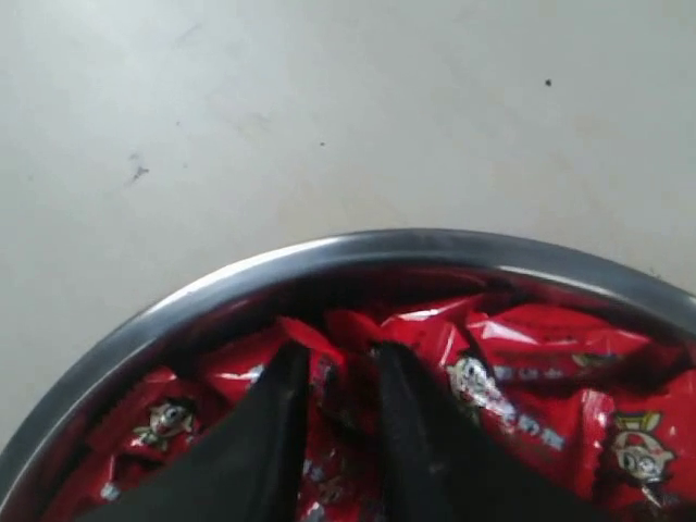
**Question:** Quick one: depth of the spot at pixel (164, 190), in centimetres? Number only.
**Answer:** 16.7

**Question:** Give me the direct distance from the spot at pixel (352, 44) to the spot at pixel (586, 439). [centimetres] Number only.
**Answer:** 12.1

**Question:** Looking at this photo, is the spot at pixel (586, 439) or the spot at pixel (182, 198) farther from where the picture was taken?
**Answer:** spot at pixel (182, 198)

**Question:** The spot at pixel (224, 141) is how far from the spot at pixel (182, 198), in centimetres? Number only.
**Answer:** 2.2

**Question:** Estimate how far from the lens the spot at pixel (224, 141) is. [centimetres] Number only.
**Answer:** 16.5

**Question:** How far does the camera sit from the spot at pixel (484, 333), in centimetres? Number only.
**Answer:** 12.2

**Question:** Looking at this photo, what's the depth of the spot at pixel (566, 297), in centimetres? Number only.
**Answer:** 11.6

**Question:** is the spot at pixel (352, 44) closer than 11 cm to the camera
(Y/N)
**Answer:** N

